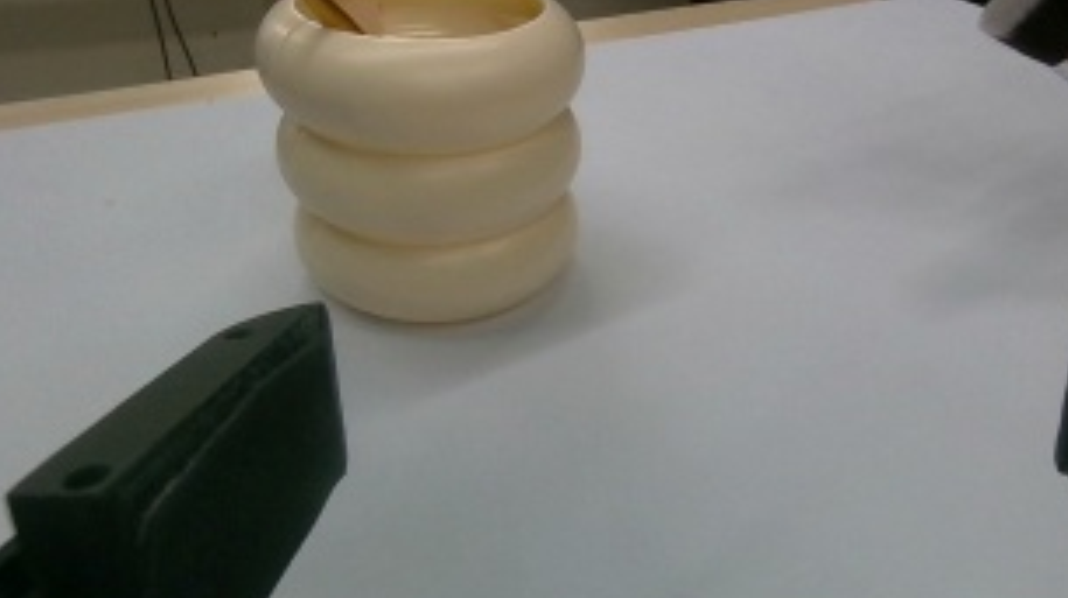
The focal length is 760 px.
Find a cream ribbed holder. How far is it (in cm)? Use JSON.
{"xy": [428, 141], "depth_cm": 21.9}
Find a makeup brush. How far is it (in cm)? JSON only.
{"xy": [1024, 22], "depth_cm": 27.2}
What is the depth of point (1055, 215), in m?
0.359
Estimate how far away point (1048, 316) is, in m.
0.294
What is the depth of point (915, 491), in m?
0.220
